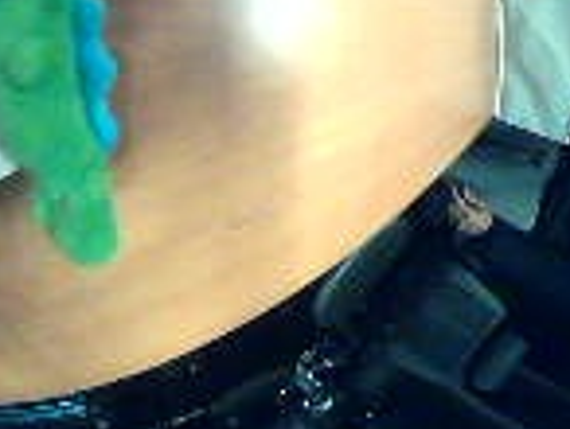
Where along the depth axis is the point at (x=407, y=118), counting from the camera? Report lengths in cm. Digits only. 25.7
At what distance from the camera does the point at (x=450, y=294) appear? Report lengths in cm. Digits only. 124.0
Quick one: depth of the point at (x=181, y=157)? Report lengths in cm. Digits only. 13.5
